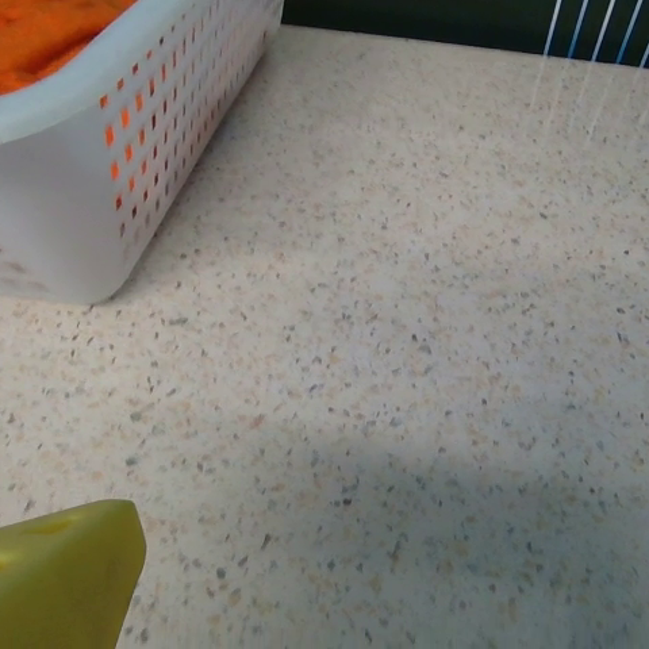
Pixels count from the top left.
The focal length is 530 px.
The displacement from the fingertips to the t-shirts located at (27, 33) in the end-effector frame is 0.18 m to the left, 0.09 m up and 0.21 m forward.
